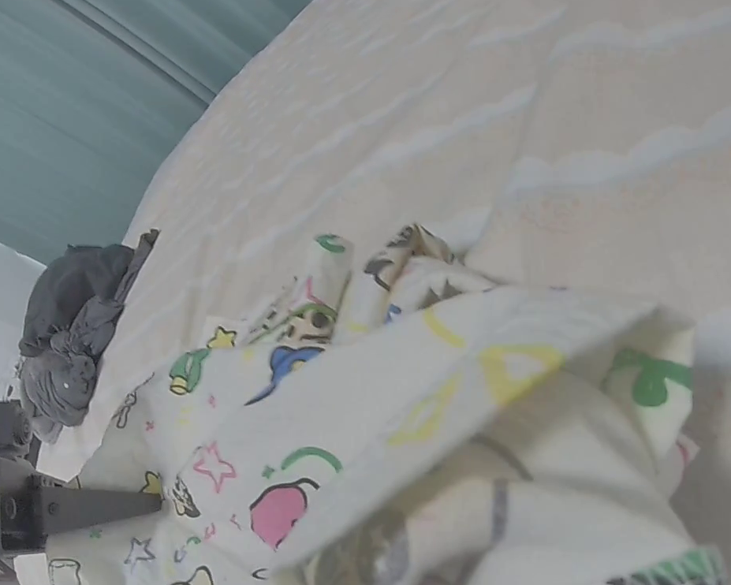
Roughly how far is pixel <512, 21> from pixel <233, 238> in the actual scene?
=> 28.5 centimeters
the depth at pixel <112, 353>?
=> 58.4 centimeters
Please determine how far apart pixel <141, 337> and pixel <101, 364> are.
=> 23.2 centimeters
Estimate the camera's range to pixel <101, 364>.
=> 62.0 centimeters
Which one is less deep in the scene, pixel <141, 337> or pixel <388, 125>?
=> pixel <388, 125>
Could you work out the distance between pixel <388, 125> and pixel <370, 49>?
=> 20.1 centimeters
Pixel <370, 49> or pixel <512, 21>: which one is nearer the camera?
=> pixel <512, 21>
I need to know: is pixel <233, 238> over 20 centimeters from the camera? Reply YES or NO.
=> YES
